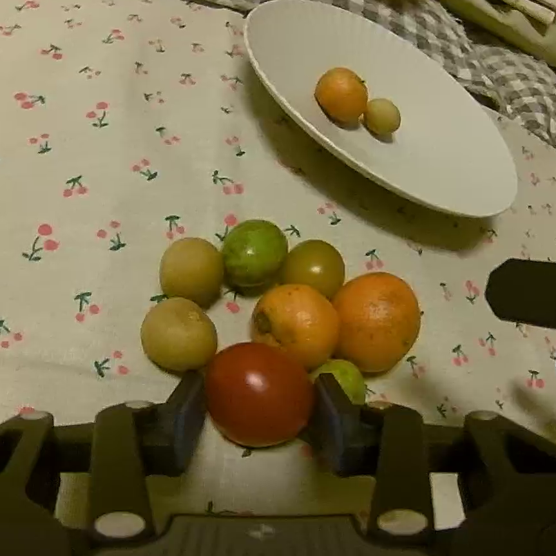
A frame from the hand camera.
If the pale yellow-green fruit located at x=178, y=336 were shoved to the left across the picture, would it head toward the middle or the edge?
the edge

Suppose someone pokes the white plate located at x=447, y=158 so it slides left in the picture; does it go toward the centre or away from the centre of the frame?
toward the centre

